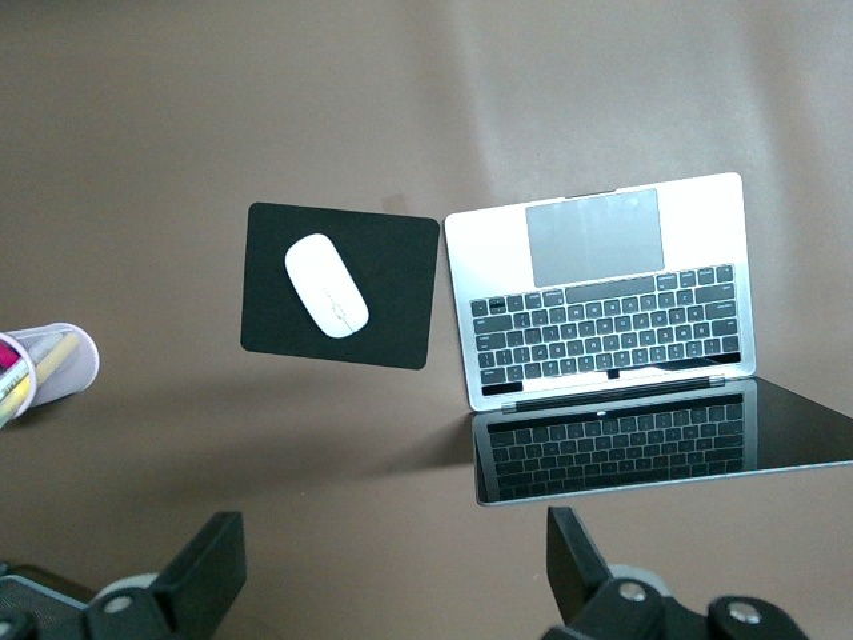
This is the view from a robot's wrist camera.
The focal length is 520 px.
Q: Along the approach vector, what's the offset from the TCP to the white mouse @ [321, 279]? (Unit: inches)
A: 14.7
Q: What translation, sideways and vertical only, points the jaws at the white mouse @ [321, 279]? (Unit: inches) Positive means left and down.
A: [+4.0, -3.0]
Q: How far does the hand need to go straight ahead to be even with the black mousepad @ [389, 252]? (Unit: inches)
A: 15.5
Q: After going 30 inches forward, am I still short of the silver-grey laptop @ [593, 299]?
A: no
Q: Give me the in-plane correction for aiming the gripper at the silver-grey laptop @ [593, 299]. (Unit: inches) Use signs: + is left and down.
A: [-7.0, -2.2]
Q: How far is the black mousepad @ [389, 252] laterally from where the fingertips are? (Unit: inches) Use signs: + is left.
A: +1.3
Q: According to the camera on the gripper, do we move up or down to point at the black mousepad @ [389, 252]?
A: up
